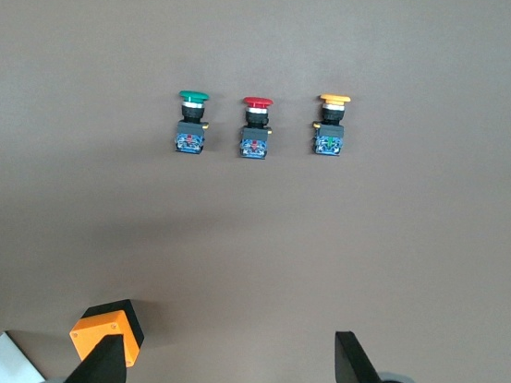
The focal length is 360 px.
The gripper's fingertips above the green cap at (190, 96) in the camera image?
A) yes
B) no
B)
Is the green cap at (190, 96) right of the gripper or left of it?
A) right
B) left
B)
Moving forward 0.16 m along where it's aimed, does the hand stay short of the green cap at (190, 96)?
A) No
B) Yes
B)
